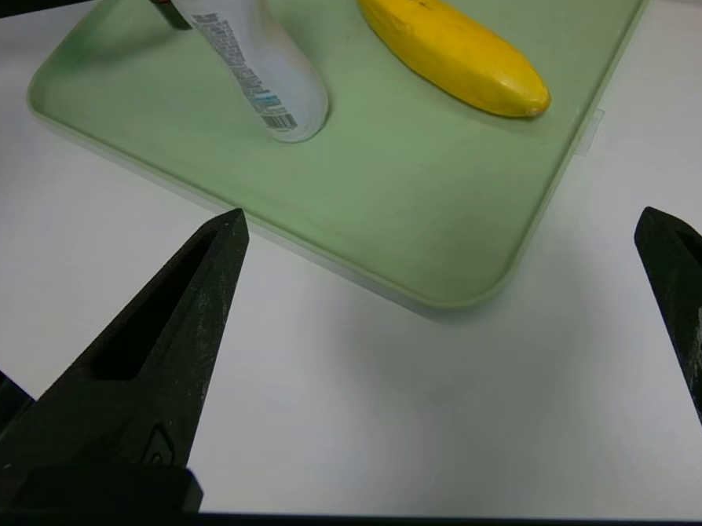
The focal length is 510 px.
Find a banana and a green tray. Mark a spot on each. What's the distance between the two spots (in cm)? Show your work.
Banana: at (459, 56), depth ≈ 26.2 cm
Green tray: at (411, 193), depth ≈ 27.6 cm
Offset in the image plane ≈ 7.4 cm
Depth offset = 27.6 − 26.2 = 1.4 cm
Distance = √(offset in the image plane² + depth offset²) = √(7.4² + 1.4²) = 7.5 cm
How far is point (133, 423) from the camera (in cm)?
6.8
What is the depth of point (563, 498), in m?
0.207
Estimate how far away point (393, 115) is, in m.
0.298
